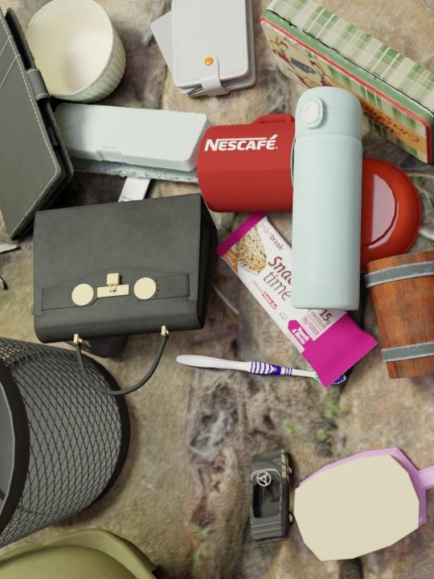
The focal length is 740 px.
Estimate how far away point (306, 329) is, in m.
0.75
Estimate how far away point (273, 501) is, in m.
0.71
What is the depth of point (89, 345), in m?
0.79
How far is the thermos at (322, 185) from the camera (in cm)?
70.0
